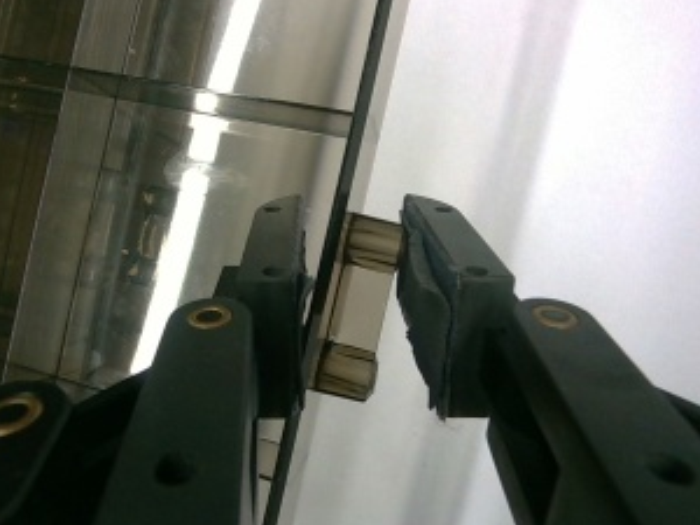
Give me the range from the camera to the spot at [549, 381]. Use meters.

approx. 0.064 meters

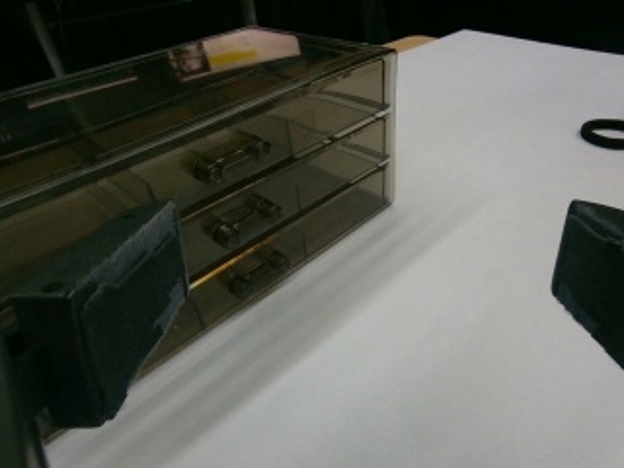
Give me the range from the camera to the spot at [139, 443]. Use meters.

approx. 0.179 meters

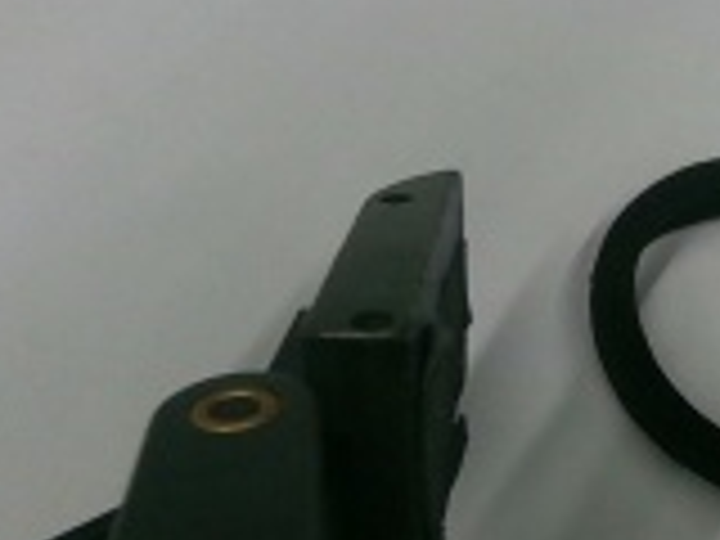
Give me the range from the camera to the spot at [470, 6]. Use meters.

approx. 0.141 meters

